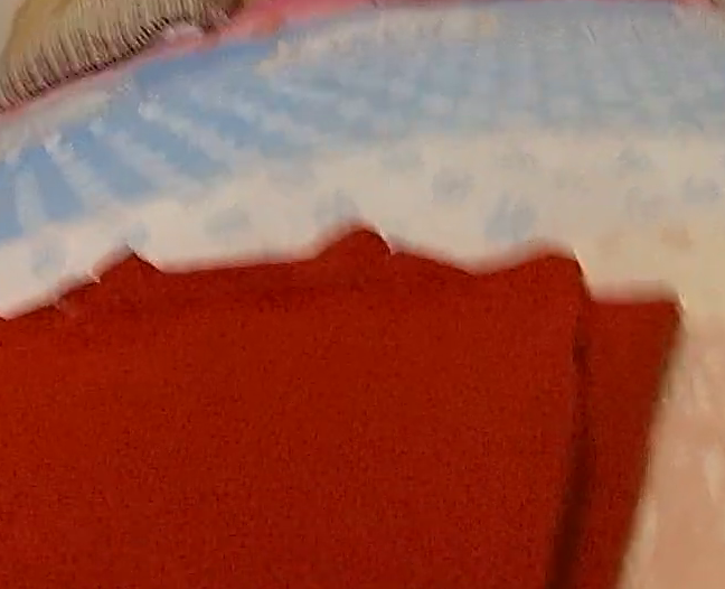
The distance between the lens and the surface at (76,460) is 27 centimetres.
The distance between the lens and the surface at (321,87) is 72 centimetres.
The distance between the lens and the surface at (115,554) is 21 centimetres.
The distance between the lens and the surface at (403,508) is 20 centimetres.
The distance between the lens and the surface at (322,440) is 24 centimetres.
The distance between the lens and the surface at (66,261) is 47 centimetres.
